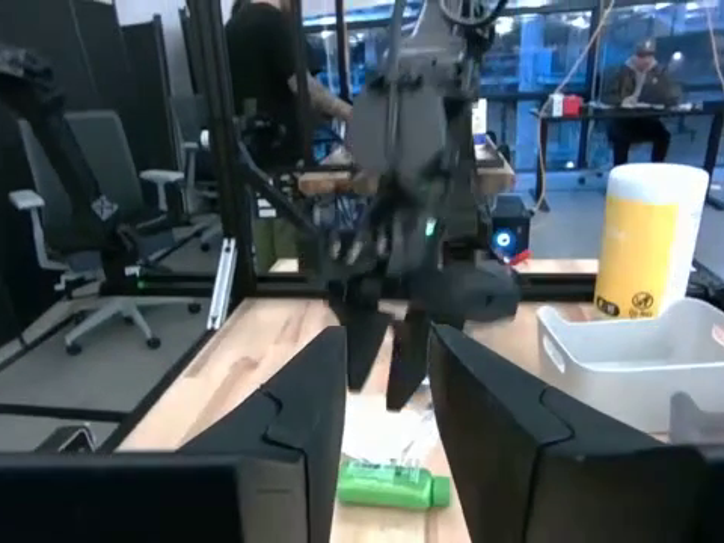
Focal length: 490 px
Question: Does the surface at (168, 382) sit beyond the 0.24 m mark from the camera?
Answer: yes

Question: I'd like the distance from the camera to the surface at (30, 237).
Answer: Estimated at 2.41 m.

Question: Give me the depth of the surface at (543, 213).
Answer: 3.92 m or so.

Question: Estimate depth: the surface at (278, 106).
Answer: Depth: 1.92 m.

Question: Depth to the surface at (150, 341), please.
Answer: 2.32 m or so.

